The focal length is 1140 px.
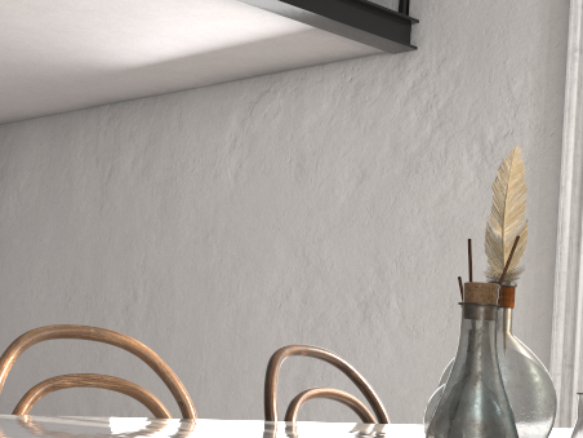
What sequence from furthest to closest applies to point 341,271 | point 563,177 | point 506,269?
point 341,271 > point 563,177 > point 506,269

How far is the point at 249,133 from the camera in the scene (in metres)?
6.61

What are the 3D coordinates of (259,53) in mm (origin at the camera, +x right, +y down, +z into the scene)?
(-171, -870, 6104)

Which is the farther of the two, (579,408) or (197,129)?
(197,129)

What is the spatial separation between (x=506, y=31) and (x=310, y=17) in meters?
0.91

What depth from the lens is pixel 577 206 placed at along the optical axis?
16.8ft

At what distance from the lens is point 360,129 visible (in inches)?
237

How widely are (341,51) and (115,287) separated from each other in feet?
7.58

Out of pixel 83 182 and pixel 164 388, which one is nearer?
pixel 164 388

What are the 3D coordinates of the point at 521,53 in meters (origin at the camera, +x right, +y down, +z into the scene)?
(1.04, -0.75, 5.42)

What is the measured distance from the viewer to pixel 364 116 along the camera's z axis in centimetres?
603

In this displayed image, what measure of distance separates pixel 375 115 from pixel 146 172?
1858mm

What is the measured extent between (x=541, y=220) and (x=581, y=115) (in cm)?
48

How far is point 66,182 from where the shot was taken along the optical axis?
7.84 metres

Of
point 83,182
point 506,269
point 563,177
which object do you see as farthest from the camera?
point 83,182

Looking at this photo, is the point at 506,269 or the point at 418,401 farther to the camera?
the point at 418,401

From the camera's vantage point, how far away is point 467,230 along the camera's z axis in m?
5.49

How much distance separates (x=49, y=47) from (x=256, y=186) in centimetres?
139

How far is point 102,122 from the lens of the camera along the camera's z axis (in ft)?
25.0

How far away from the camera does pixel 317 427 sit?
6.32ft

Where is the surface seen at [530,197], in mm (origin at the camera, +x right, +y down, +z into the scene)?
(1056, -94, 5278)

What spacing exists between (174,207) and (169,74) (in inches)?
32.9

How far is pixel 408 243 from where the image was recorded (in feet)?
18.8
